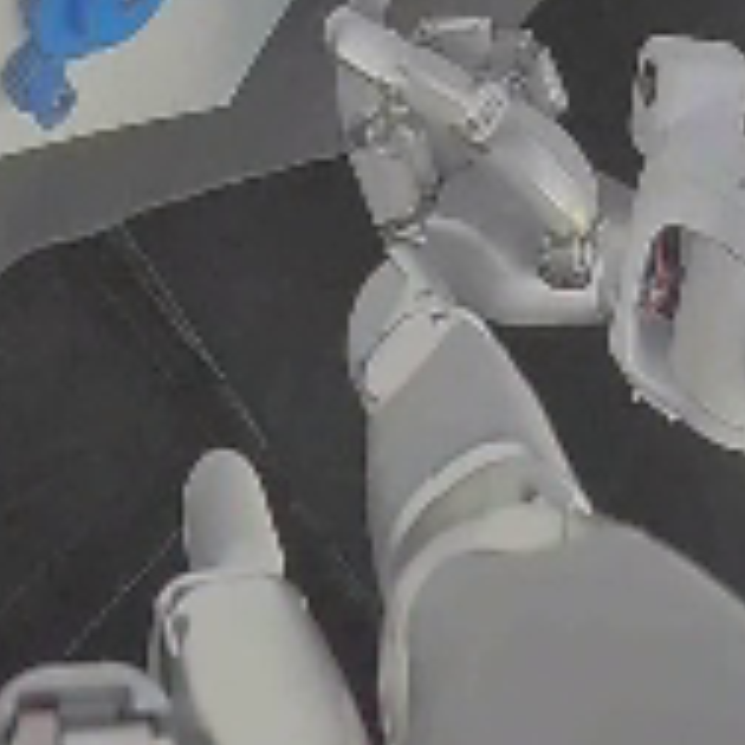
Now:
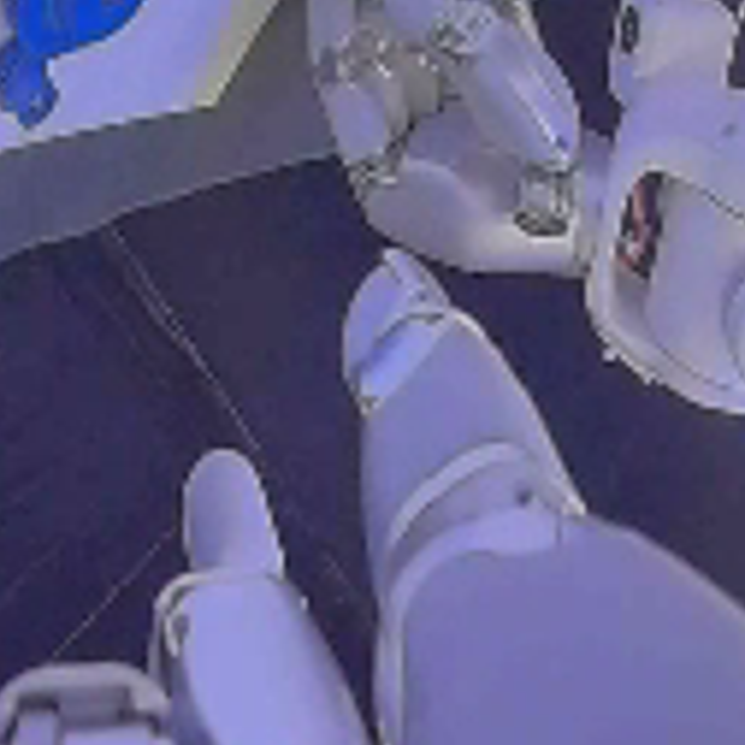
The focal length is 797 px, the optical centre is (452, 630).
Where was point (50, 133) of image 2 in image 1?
[68, 133]
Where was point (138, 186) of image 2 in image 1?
[152, 187]
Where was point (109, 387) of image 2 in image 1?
[119, 386]
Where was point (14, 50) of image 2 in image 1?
[32, 52]
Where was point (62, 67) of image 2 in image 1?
[79, 70]
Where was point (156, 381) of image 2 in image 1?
[166, 380]
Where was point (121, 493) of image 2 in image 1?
[131, 492]
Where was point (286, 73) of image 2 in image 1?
[299, 78]
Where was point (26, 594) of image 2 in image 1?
[36, 591]
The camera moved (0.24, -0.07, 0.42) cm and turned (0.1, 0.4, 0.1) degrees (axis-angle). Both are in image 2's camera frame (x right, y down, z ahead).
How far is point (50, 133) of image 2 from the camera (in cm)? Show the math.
Same point in image 1: (68, 133)
Lens distortion: too large to triangulate
Estimated depth ~ 28.1 cm
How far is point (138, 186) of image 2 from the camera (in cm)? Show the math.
Same point in image 1: (152, 187)
Lens distortion: too large to triangulate
Estimated depth ~ 38.7 cm
